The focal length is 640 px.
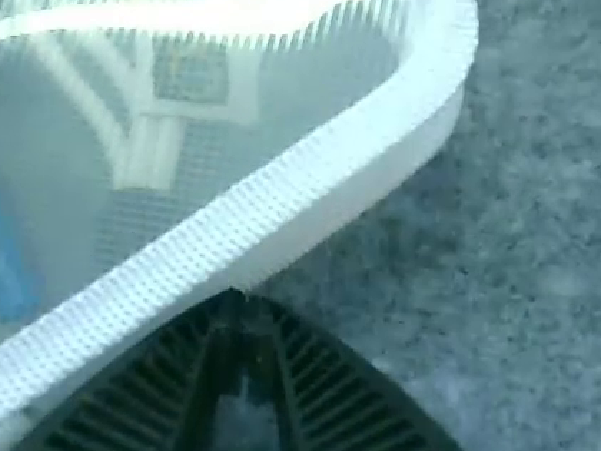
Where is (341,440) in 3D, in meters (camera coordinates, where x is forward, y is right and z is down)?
(0.092, 0.006, 0.030)

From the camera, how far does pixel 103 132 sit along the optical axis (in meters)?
0.137

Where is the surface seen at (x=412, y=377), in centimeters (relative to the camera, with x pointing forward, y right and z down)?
(13.7, 2.3, 3.2)

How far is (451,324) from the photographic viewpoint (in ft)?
0.453

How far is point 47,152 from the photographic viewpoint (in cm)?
13.7

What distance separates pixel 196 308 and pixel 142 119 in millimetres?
46

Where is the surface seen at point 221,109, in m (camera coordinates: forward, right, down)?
(0.138, -0.017, -0.025)

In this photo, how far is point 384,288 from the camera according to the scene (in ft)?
0.457

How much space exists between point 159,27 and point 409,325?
85 millimetres

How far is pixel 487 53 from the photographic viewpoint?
5.65 inches

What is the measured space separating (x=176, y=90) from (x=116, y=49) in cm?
1.7

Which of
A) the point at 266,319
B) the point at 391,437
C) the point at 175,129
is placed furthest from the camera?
the point at 175,129

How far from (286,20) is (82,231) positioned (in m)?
0.063

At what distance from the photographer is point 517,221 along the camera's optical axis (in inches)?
5.50

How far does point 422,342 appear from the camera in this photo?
13.8cm

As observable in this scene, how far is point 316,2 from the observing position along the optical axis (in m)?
0.138

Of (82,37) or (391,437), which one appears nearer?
(391,437)

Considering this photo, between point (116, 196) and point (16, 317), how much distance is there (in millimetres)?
32

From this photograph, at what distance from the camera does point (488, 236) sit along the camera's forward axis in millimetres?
140

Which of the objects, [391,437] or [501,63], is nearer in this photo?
[391,437]

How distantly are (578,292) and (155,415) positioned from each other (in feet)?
0.299

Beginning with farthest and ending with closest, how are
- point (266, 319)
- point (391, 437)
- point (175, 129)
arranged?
point (175, 129) > point (266, 319) > point (391, 437)

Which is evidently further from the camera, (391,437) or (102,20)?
(102,20)
